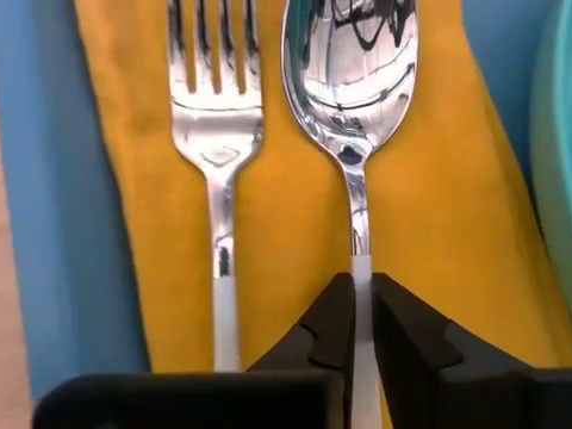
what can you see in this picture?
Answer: a fork and a spoon with pale handles on a yellow-orange cloth, something blue underneath, the edge of a teal object on the right, and a black gripper.
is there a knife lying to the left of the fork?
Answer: no, there isn't
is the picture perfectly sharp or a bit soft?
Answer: a bit soft, but clear enough
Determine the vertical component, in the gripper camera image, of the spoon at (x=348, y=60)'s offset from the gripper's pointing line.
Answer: 61 mm up.
